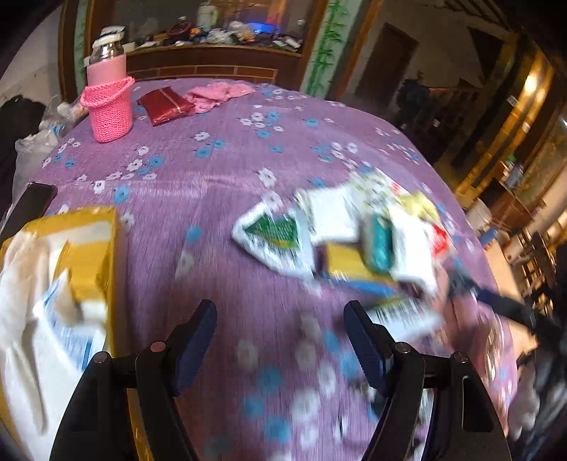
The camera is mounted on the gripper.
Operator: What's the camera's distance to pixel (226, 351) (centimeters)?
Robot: 14.6 cm
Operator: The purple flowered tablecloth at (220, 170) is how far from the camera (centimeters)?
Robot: 24.6 cm
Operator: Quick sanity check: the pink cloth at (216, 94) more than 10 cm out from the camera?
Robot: yep
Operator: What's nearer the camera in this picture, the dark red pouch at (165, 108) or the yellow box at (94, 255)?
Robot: the yellow box
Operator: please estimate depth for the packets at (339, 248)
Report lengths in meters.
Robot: 0.198 m
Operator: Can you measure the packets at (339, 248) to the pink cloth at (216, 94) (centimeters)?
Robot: 37.9 cm
